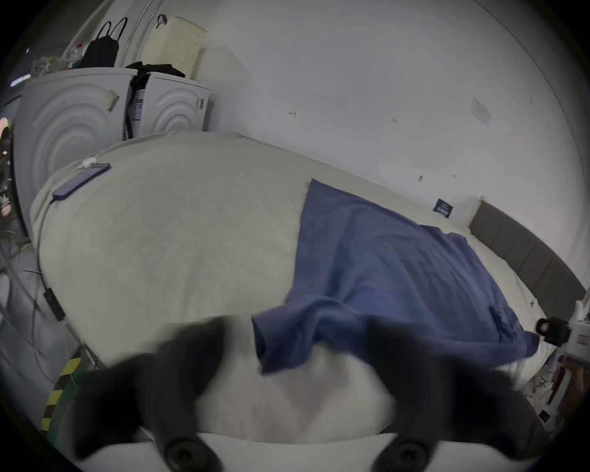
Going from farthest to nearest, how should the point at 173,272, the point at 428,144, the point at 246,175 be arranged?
the point at 428,144
the point at 246,175
the point at 173,272

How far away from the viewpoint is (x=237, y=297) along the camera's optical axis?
0.147 meters

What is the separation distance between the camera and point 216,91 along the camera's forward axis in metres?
1.008

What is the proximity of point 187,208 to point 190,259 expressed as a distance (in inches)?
3.98

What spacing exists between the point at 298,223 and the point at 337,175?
55.6 centimetres

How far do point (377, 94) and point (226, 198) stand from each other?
3.968ft

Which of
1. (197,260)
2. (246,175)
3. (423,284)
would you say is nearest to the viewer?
(197,260)

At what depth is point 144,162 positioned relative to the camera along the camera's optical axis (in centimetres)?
32.8

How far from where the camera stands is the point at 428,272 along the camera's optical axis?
0.227 m

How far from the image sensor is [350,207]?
0.330 meters

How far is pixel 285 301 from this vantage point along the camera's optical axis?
158 mm

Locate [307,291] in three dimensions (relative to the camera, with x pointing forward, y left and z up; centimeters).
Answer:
(15.9, -1.1, -5.0)

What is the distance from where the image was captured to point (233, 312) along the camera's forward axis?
13.4 cm

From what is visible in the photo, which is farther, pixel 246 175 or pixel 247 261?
pixel 246 175

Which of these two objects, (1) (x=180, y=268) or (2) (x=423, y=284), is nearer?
(1) (x=180, y=268)

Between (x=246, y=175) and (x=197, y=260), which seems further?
(x=246, y=175)

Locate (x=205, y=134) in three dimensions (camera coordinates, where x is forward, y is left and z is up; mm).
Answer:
(776, 465, 523)

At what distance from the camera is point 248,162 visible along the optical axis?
0.488 metres

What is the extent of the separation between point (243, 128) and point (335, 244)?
126.7 cm

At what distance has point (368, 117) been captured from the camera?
0.950 metres

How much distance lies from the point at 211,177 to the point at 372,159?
1079 millimetres

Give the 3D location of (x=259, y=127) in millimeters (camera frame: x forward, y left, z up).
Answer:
(1110, 248, 759)

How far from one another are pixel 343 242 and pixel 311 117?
111.2 centimetres
